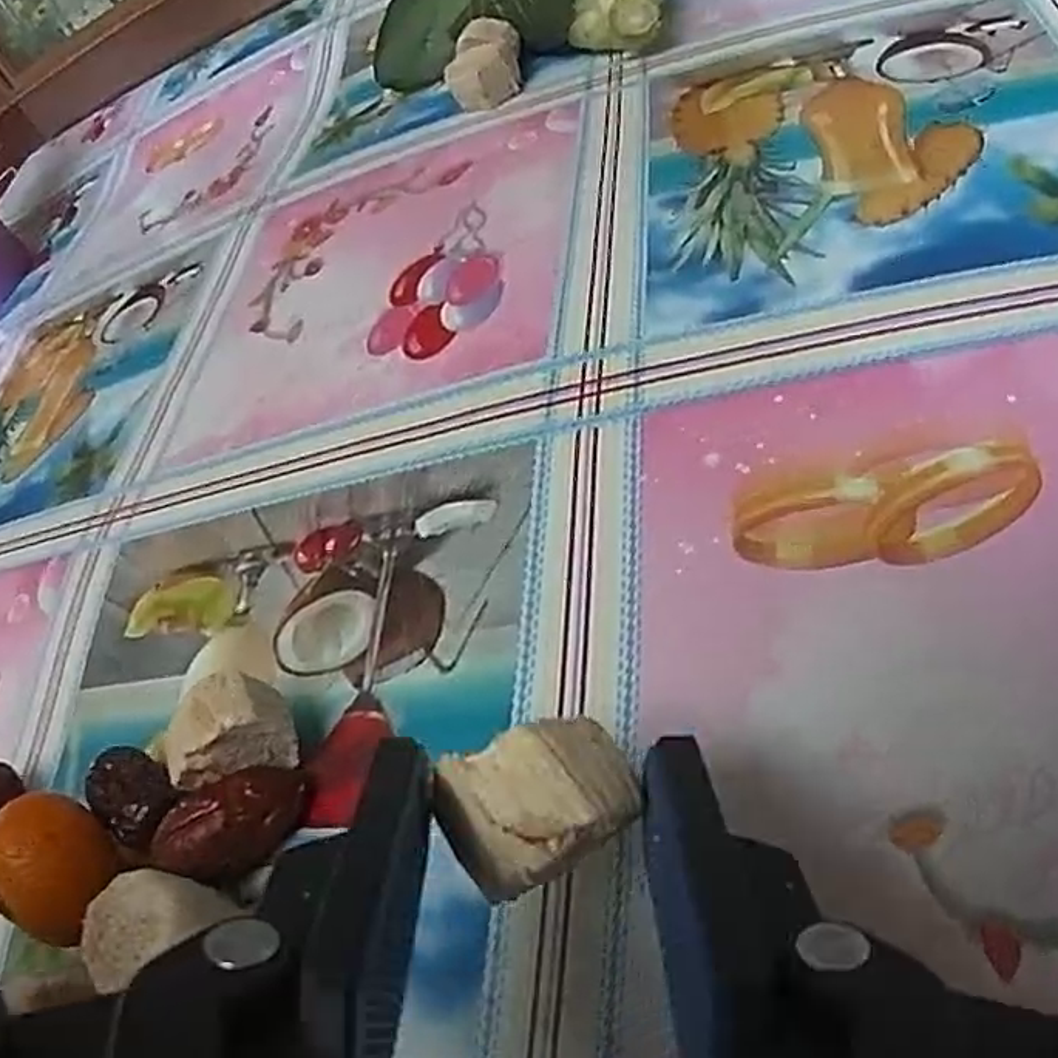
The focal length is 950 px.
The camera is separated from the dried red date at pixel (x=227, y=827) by 15.6 centimeters.
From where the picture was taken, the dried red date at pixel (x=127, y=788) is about 16.9 centimeters away.
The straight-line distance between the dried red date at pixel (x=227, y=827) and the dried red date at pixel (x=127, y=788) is 2.8 centimeters.
